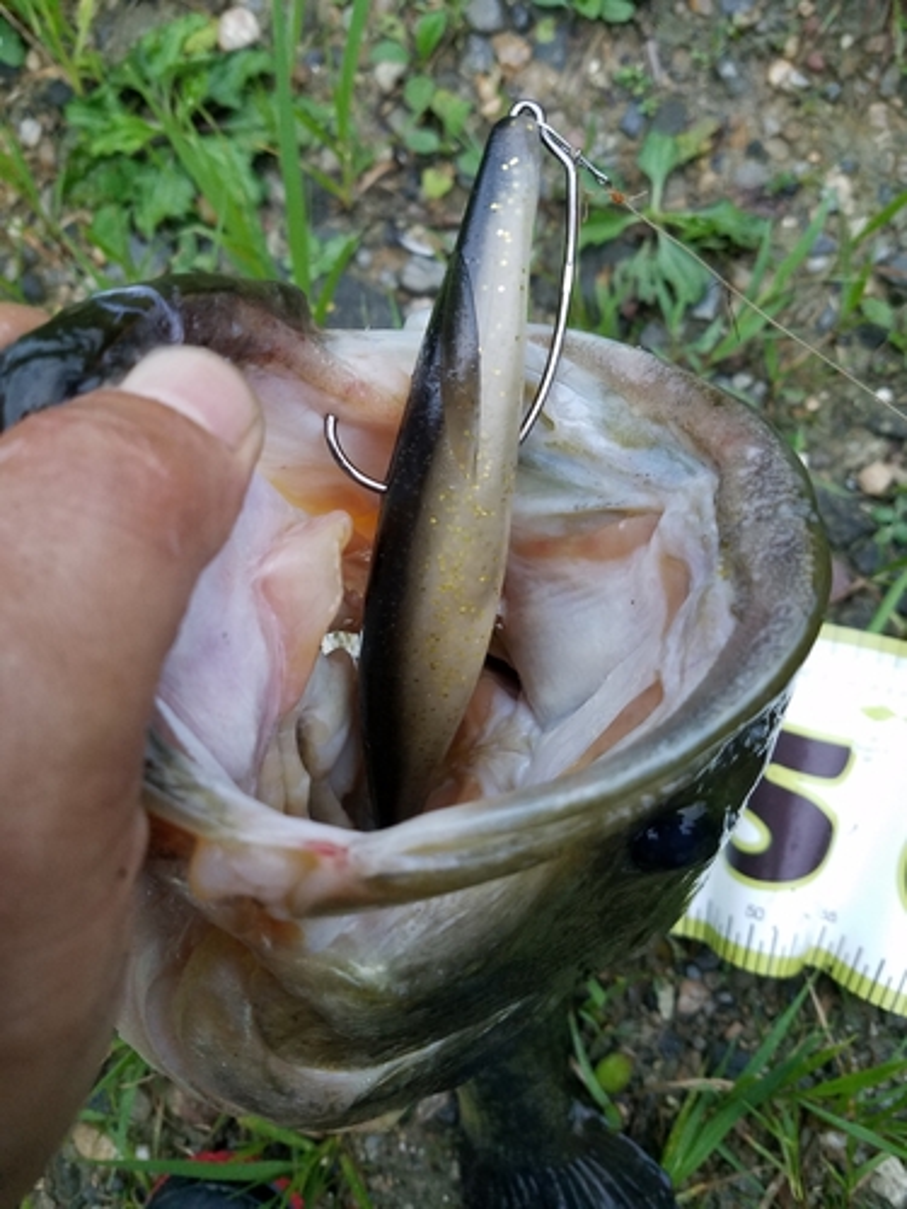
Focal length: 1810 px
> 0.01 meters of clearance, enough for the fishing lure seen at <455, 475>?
Nope
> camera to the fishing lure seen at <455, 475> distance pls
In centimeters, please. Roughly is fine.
Roughly 25 centimeters
